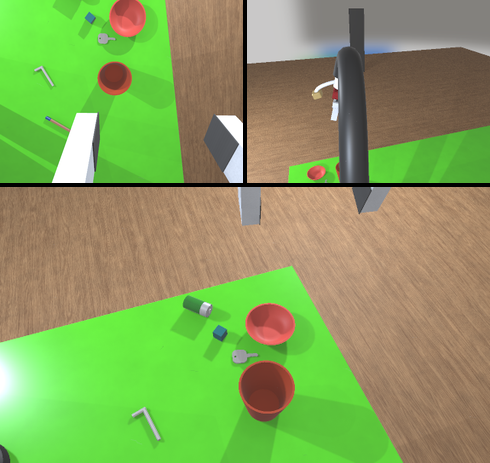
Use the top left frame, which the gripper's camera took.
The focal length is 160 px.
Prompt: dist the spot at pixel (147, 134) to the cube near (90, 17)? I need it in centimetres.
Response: 36.6

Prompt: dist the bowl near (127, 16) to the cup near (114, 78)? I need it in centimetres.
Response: 15.9

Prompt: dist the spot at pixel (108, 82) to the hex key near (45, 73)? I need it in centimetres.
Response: 16.8

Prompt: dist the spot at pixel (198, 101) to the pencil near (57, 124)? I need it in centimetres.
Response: 103.0

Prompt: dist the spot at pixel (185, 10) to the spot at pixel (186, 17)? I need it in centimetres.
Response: 4.2

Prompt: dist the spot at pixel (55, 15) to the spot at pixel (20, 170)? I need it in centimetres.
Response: 47.4

